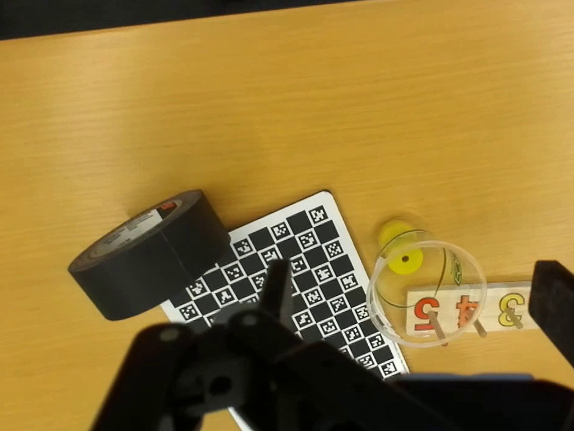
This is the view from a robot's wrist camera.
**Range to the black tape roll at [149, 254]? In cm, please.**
32.5

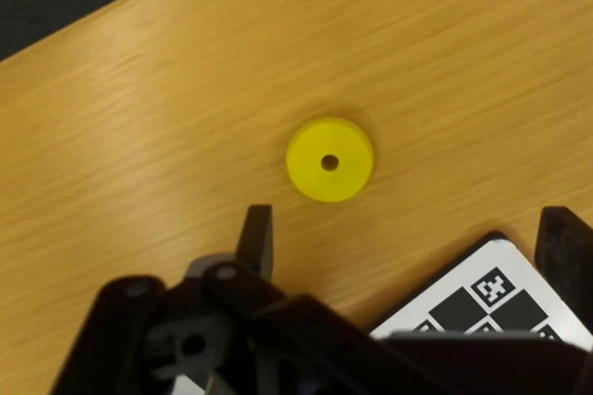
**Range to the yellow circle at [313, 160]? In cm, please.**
20.4

